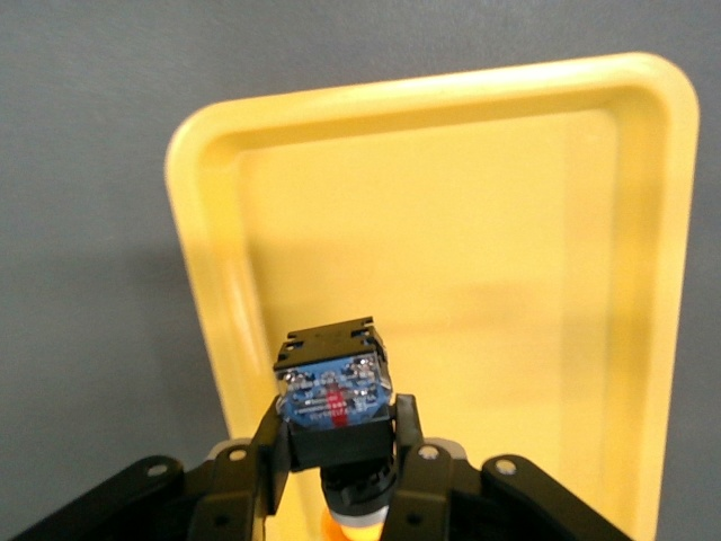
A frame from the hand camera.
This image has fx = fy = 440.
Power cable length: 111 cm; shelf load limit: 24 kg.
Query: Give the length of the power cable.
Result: 111 cm
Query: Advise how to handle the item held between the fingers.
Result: Grip it gently by its sides and keep it steady so it doesn't slip.
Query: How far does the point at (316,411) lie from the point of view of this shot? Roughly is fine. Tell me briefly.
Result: Its depth is about 14 centimetres.
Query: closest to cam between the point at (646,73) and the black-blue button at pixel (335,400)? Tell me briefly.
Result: the black-blue button at pixel (335,400)
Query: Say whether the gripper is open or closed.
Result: Closed around an object.
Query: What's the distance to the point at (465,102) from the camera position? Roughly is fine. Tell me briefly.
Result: The camera is 21 centimetres from the point at (465,102).
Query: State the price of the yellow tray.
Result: Can't tell from the photo.
